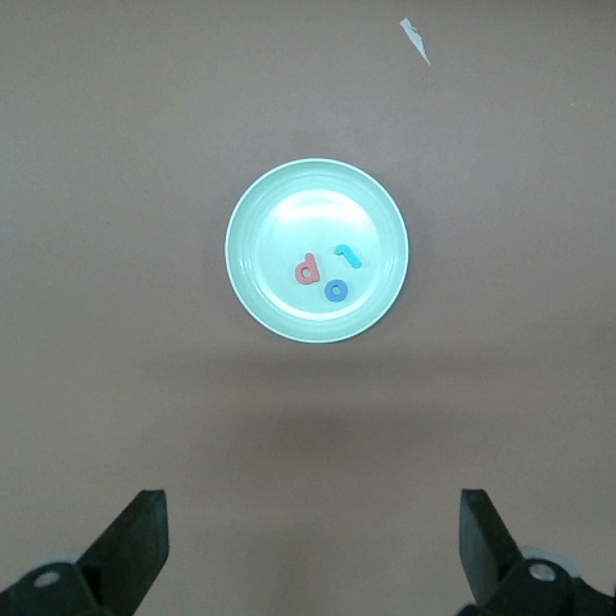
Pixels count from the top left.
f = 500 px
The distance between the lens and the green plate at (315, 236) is 55 cm.
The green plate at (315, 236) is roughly 19 cm across.
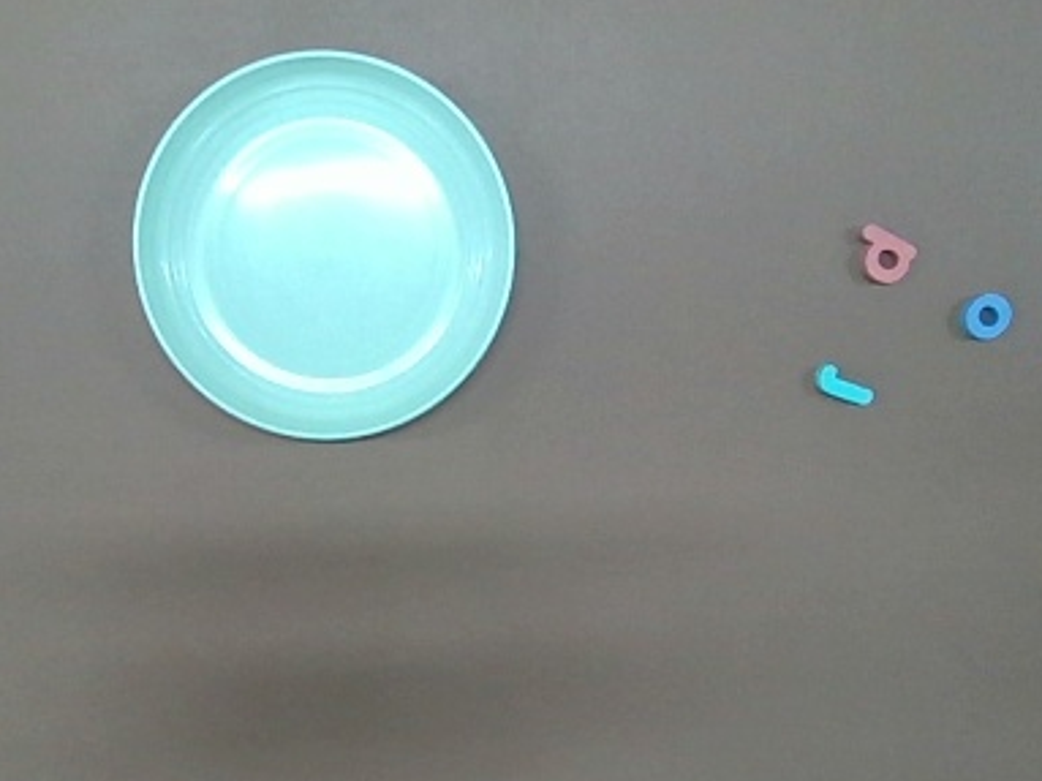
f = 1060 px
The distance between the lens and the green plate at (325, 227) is 56 cm.
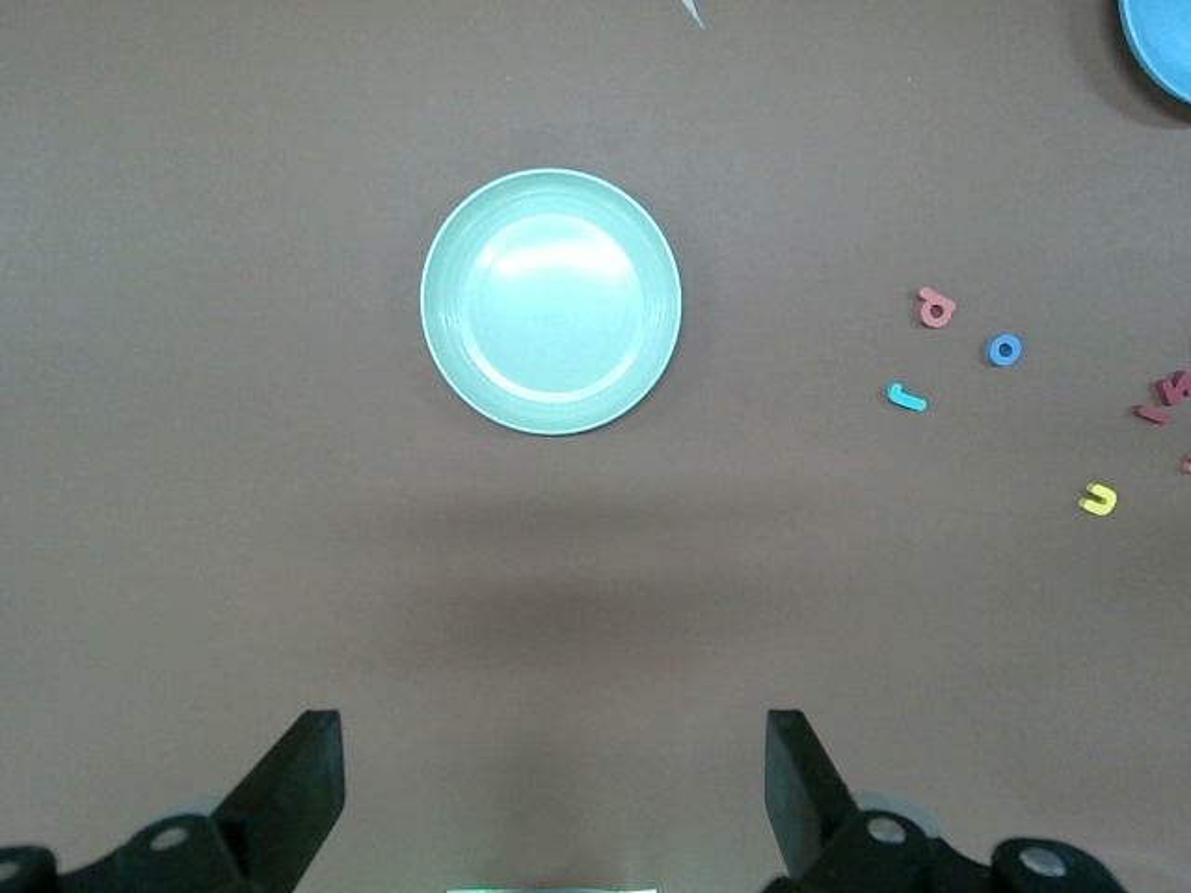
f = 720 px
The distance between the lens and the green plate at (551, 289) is 56 cm.
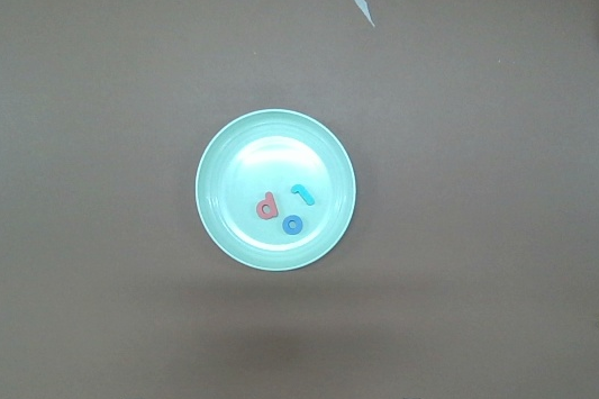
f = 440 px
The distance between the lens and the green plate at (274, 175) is 55 cm.
